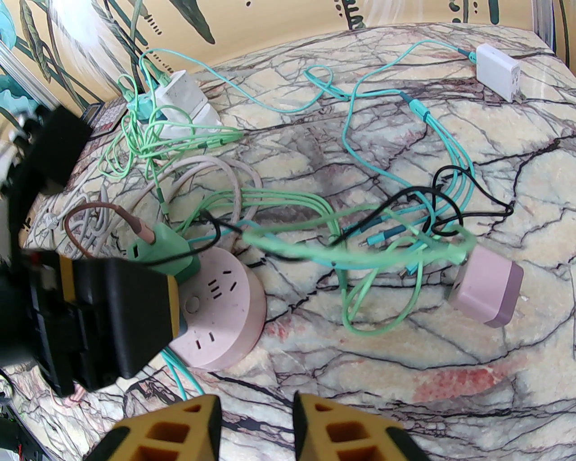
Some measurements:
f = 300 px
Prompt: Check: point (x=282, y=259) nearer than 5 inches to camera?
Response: nope

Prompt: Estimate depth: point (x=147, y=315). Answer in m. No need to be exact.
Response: I'd say 0.14 metres.

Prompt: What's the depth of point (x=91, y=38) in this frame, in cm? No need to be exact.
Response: I'd say 47 centimetres.

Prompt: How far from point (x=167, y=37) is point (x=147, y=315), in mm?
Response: roughly 568 millimetres

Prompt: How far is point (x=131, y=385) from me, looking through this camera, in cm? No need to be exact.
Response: Point (x=131, y=385) sits about 25 centimetres away.

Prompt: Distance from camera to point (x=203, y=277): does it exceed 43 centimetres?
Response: nope

